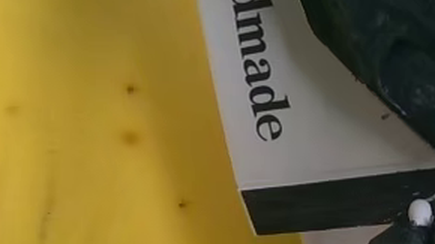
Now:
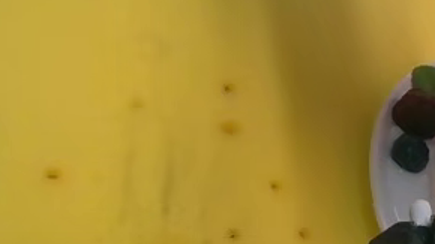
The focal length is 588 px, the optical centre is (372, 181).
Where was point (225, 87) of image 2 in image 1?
[128, 88]
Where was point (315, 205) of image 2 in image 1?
[230, 227]
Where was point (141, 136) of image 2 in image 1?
[15, 147]
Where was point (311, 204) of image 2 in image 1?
[225, 225]
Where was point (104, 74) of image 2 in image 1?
out of view
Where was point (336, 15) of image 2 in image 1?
hidden
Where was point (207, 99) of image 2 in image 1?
[103, 103]
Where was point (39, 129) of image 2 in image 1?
out of view
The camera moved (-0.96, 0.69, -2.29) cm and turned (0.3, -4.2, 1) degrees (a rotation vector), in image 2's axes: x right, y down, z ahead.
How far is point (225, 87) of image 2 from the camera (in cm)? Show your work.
Same point in image 1: (128, 88)
Lens distortion: small
With the camera's turn undone = (128, 88) rotated by (-0.3, 4.2, -1) degrees = (176, 97)
Shift in x = 176 - 225 = -49 px
Pixels from centre = 176 - 372 = -196 px
Depth = (focal length * move right - pixels from centre * move ahead) / shift = (588 * (-0.96) - (-196) * (-2.29)) / (-49) = (-564.48 - 448.84) / (-49) = -1013.32 / (-49) = 20.7 cm
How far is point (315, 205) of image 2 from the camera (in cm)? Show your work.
Same point in image 1: (230, 227)
Lens distortion: small
With the camera's turn undone = (230, 227) rotated by (-0.3, 4.2, -1) degrees = (276, 231)
Shift in x = 276 - 315 = -39 px
Pixels from centre = 276 - 372 = -96 px
Depth = (focal length * move right - pixels from centre * move ahead) / shift = (588 * (-0.96) - (-96) * (-2.29)) / (-39) = (-564.48 - 219.84) / (-39) = -784.32 / (-39) = 20.1 cm
